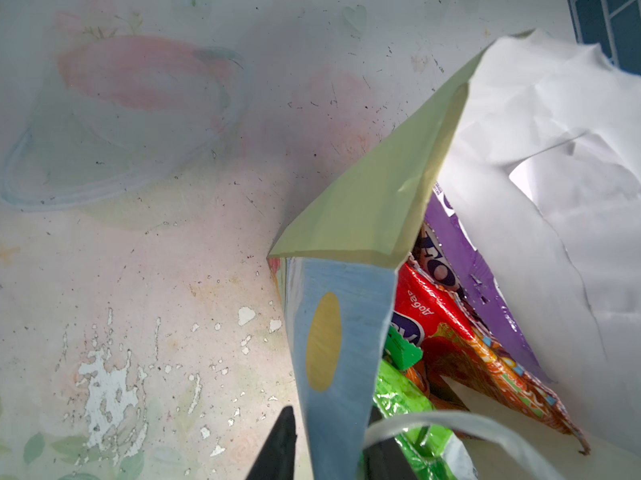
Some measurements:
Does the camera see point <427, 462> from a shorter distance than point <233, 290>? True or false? true
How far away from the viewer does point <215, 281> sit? around 30.5cm
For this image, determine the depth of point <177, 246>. around 30.1cm
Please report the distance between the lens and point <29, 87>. around 28.5cm
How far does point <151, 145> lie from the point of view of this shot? around 30.4cm
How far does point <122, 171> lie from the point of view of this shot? around 29.6cm
